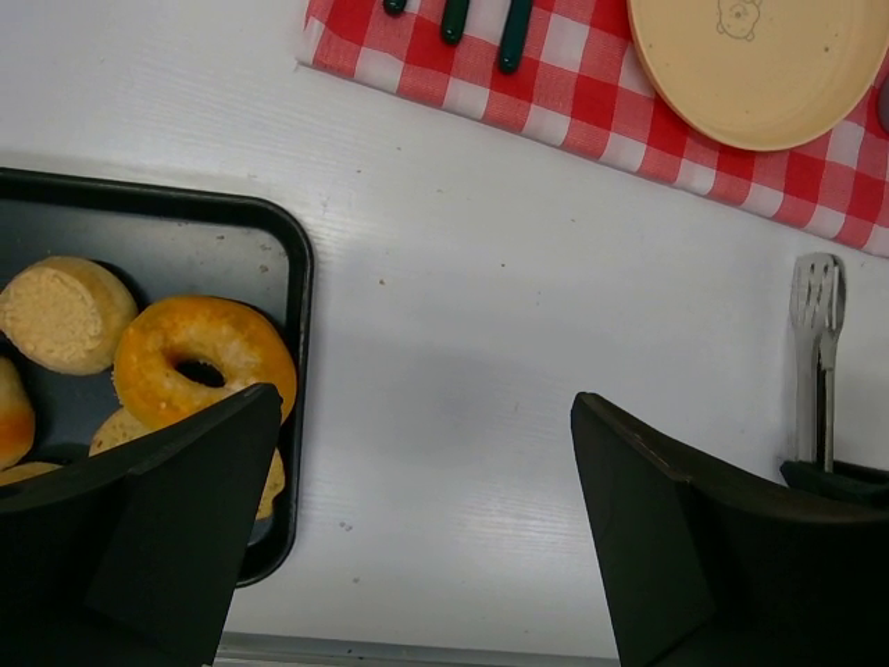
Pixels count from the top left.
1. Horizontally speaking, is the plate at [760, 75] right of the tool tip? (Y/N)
Y.
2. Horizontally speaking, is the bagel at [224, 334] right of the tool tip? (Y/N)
N.
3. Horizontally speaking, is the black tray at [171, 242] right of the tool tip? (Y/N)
N.
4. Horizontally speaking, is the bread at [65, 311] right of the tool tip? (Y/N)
N.
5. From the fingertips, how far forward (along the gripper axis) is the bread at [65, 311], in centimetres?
10.8 cm.
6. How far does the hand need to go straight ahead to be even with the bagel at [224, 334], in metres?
0.111 m.
